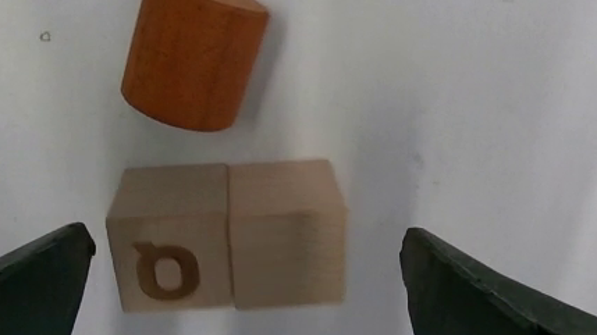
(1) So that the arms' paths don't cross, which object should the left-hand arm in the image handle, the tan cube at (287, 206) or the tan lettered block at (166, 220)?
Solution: the tan lettered block
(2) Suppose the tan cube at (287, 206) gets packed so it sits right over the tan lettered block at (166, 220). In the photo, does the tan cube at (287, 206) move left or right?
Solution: left
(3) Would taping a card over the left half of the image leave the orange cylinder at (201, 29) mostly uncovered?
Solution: no
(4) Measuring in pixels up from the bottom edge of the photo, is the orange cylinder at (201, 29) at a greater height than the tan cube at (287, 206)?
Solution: yes
